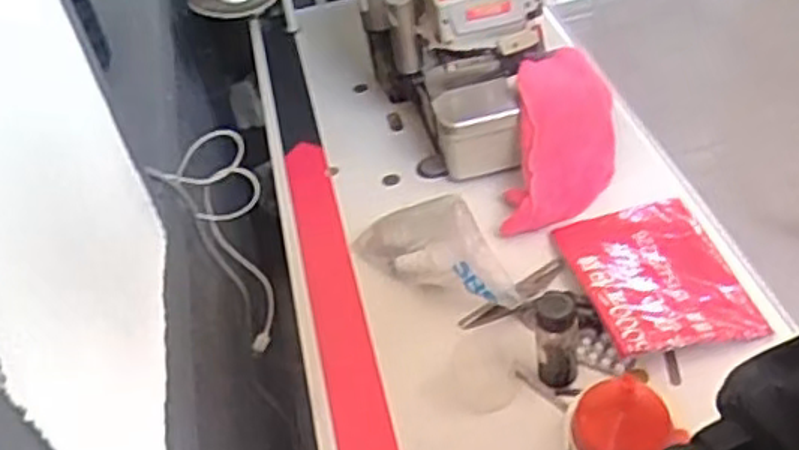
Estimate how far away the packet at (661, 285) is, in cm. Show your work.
Endpoints: (551, 233), (772, 334)
Real size ≈ 27.8 cm
Size in the image = √((772 - 551)² + (334 - 233)²) = 243 px
Focal length ≈ 850 px
Depth = focal length × real size / size in the image = 850 × 27.8 / 243 = 97.2 cm
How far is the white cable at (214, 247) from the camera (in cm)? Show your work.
Endpoints: (148, 166), (261, 353)
Real size ≈ 24.5 cm
Size in the image = √((261 - 148)² + (353 - 166)²) = 218 px
Depth = focal length × real size / size in the image = 850 × 24.5 / 218 = 95.5 cm
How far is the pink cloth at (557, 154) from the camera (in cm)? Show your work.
Endpoints: (568, 46), (548, 227)
Real size ≈ 23.7 cm
Size in the image = √((568 - 548)² + (227 - 46)²) = 182 px
Depth = focal length × real size / size in the image = 850 × 23.7 / 182 = 110.7 cm
